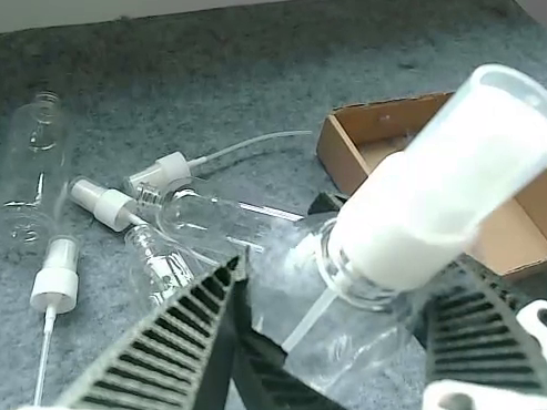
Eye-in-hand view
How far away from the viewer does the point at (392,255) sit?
9.7 centimeters.
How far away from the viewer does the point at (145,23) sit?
42.7 centimeters.
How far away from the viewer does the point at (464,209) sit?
8.9 centimeters.
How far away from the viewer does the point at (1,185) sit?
31.5 centimeters.
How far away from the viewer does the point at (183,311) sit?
11.0 centimeters.
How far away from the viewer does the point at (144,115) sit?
36.7 centimeters.
